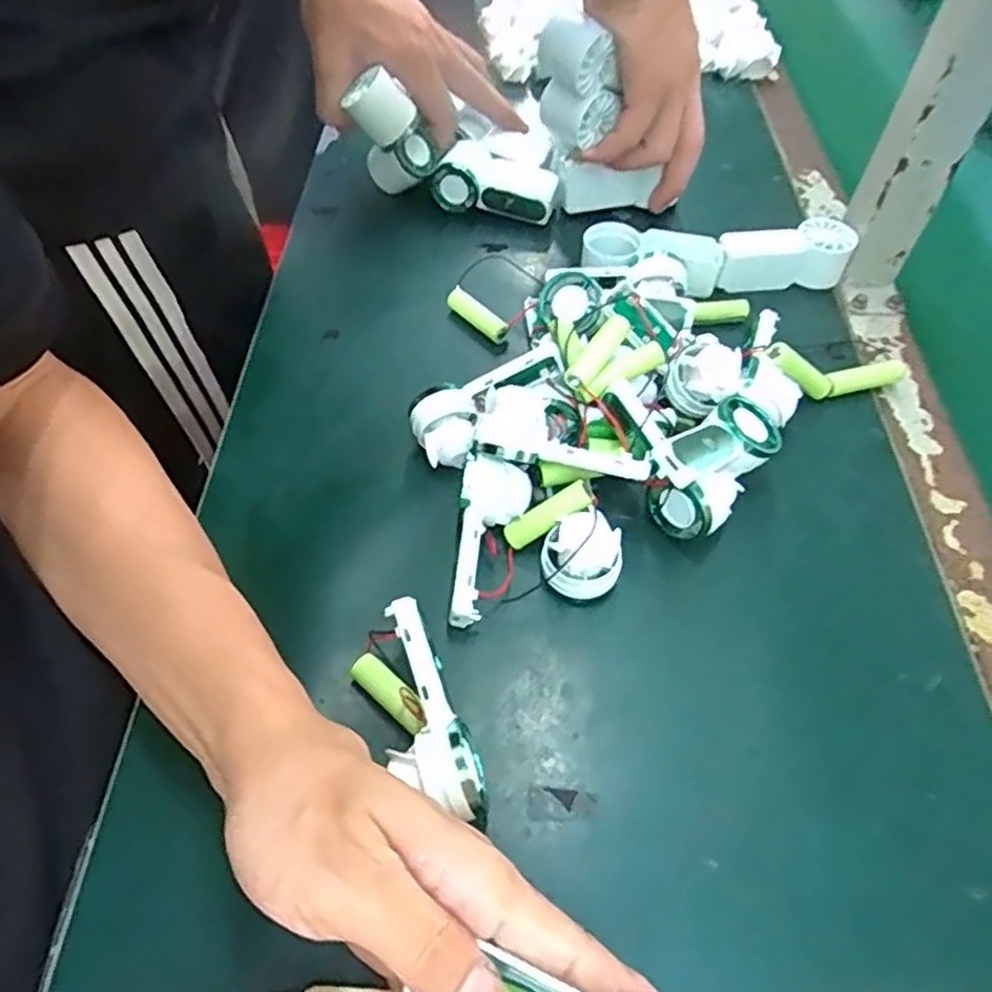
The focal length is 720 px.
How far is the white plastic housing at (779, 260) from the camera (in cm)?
51.1
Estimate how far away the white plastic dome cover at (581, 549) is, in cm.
36.8
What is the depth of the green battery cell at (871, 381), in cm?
45.0
